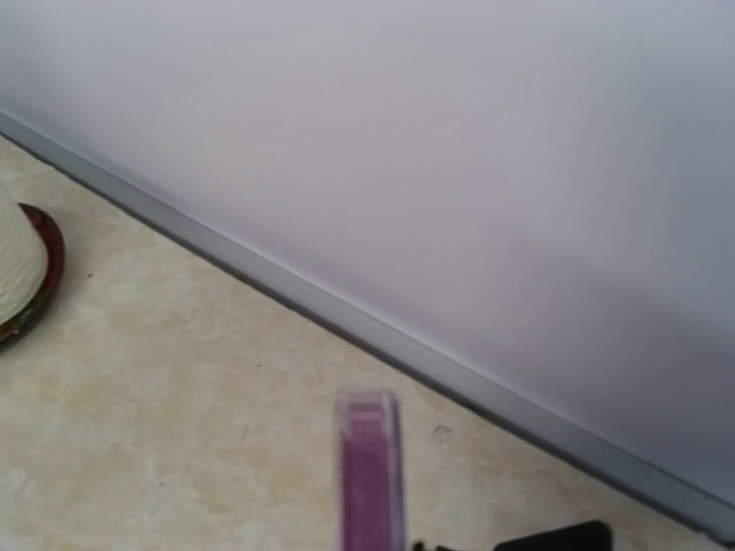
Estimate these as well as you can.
By my estimate, the spot at pixel (675, 134) is 20.5 cm from the camera.
The vector from the spot at pixel (675, 134) to the spot at pixel (577, 125) has a length of 4.0 cm.
The camera is separated from the spot at pixel (478, 250) by 31.1 cm.
The photo places the spot at pixel (528, 332) at a depth of 33.1 cm.
The spot at pixel (218, 263) lies at roughly 44.1 cm from the camera.
Measured from the camera, the spot at pixel (577, 125) is 22.9 cm away.
From where the picture was taken, the spot at pixel (670, 389) is about 29.4 cm away.
